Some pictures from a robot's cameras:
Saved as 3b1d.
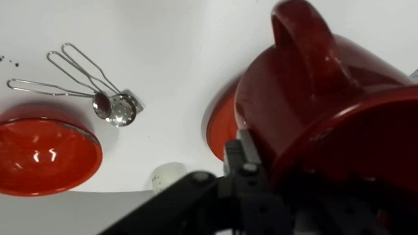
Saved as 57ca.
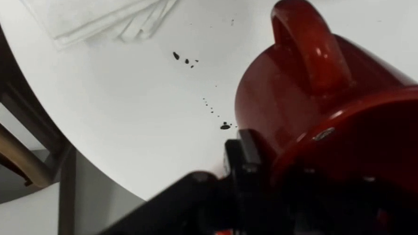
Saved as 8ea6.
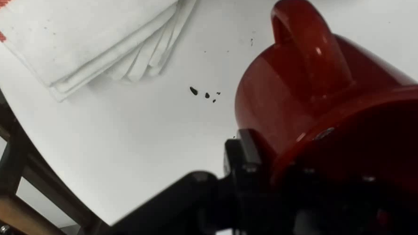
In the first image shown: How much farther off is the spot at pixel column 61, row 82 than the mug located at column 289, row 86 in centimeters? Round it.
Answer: 28
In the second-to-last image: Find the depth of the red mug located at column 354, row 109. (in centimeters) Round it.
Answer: 12
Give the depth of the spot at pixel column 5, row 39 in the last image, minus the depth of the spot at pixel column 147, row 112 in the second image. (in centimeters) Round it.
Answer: -18
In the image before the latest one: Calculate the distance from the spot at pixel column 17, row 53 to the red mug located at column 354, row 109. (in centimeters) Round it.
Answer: 37
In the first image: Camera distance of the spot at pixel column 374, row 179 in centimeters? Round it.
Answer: 12
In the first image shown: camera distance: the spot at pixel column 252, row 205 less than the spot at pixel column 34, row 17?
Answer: Yep.
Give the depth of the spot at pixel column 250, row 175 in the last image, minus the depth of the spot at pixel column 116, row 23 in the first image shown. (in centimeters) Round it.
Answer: -26
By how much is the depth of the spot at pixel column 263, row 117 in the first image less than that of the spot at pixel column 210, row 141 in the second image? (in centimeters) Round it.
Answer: 34
